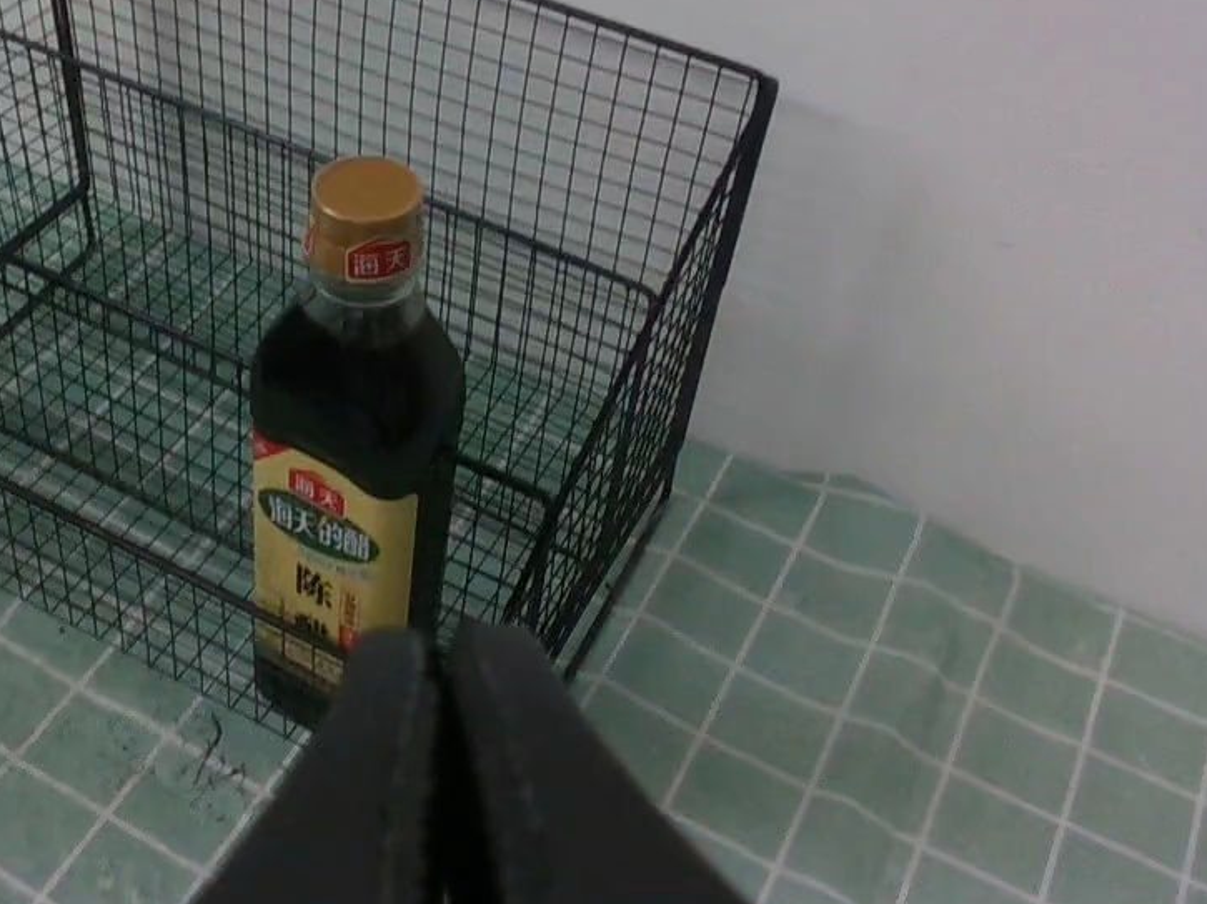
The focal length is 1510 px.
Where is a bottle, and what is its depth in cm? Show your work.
Position in the image: (358, 377)
Edge pixels: (250, 404), (463, 404)
Apparent size = 463 − 250 = 213 px
Actual size ≈ 7.2 cm
Distance from the camera = focal length × actual size / apparent size = 1510 × 7.2 / 213 = 51.0 cm
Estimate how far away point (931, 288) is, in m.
0.65
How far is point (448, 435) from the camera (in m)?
0.51
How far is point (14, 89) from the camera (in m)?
0.87
